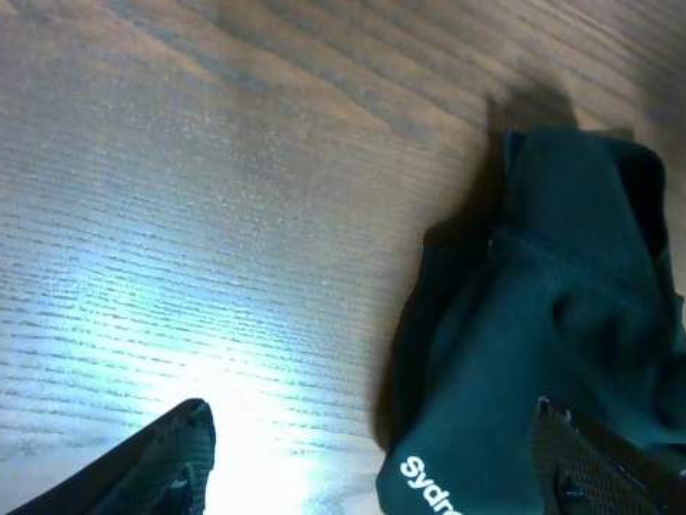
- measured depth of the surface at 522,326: 8.9in
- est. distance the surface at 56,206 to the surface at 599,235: 10.0in
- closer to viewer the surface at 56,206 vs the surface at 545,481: the surface at 545,481
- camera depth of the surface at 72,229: 8.4in
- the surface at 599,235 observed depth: 8.9in
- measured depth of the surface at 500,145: 9.9in
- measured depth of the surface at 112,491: 2.5in
